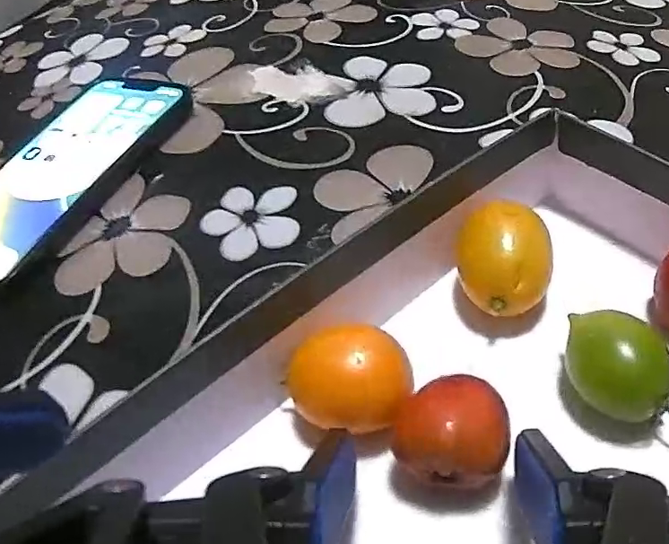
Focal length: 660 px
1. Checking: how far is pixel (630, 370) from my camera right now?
Its depth is about 16.9 cm.
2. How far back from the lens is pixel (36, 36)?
46.6 cm from the camera.
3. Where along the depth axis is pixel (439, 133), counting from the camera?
Approximately 30.4 cm.
